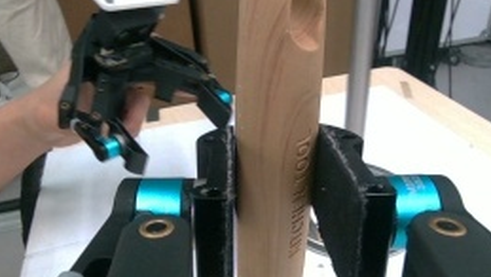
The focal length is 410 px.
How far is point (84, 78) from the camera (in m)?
0.32
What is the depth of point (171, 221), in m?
0.07
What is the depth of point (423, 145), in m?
0.50
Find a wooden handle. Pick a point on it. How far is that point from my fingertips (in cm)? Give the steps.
Where the fingertips would meet: at (265, 169), depth ≈ 11.2 cm
Wooden handle: at (281, 0), depth ≈ 8.1 cm
Ahead = object depth - fingertip depth = 8.1 - 11.2 = -3.1 cm
Right of the fingertips ≈ 0.1 cm
Down from the fingertips ≈ -3.5 cm
Straight-line distance = √(ahead² + right² + down²) = √((-3.1)² + 0.1² + (-3.5)²) = 4.7 cm
